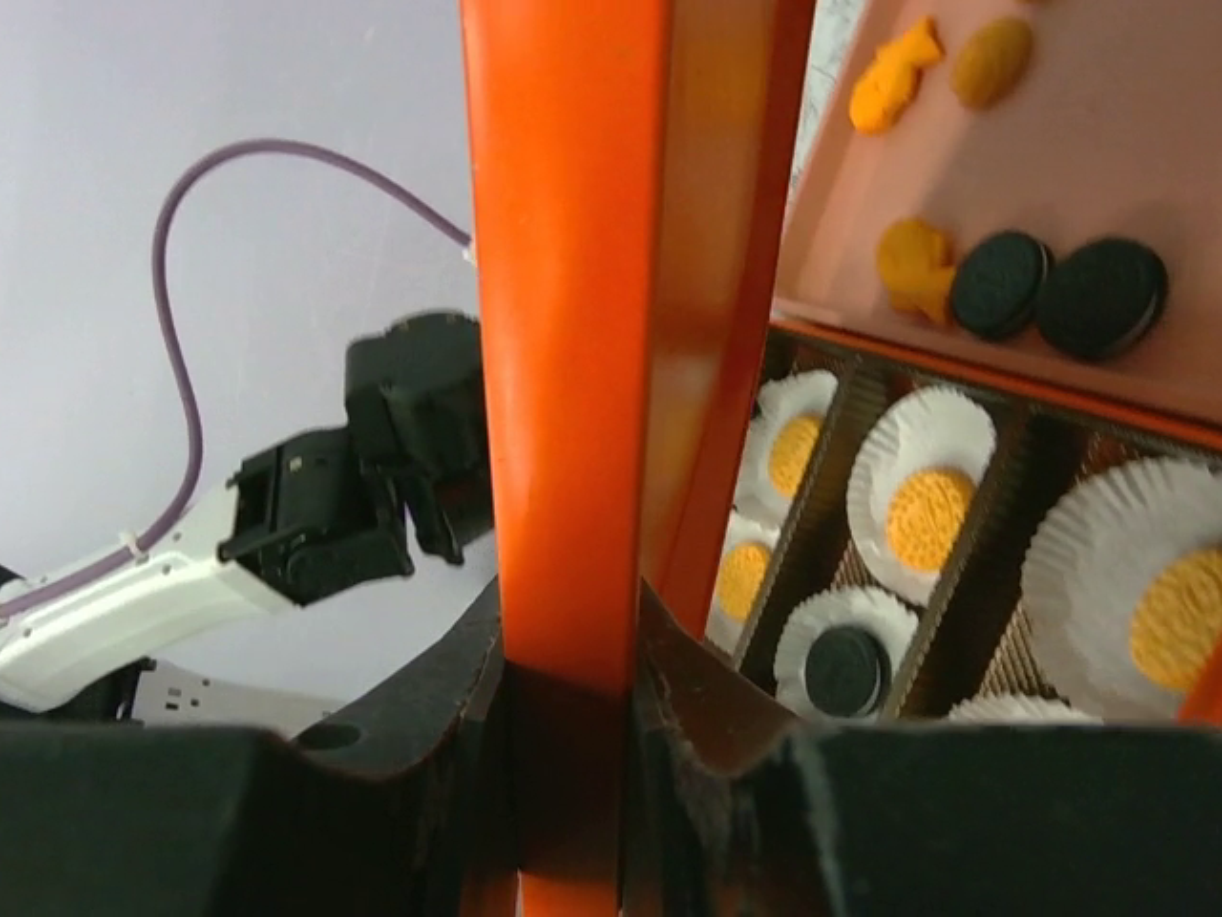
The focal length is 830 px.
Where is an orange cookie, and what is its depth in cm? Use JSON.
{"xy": [991, 62], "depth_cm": 38.9}
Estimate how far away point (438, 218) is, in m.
0.82
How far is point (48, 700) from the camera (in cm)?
45.2
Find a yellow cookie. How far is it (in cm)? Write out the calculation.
Pixel: (1194, 597)
Endpoints: (1148, 679), (1216, 549)
Apparent size = sqrt((1216 - 1148)^2 + (679 - 549)^2) = 147 px
Actual size ≈ 4.9 cm
Distance from the camera = focal length * actual size / apparent size = 830 * 4.9 / 147 = 27.7 cm
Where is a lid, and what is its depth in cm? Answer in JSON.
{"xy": [1177, 134], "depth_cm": 31.1}
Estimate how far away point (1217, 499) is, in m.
0.27
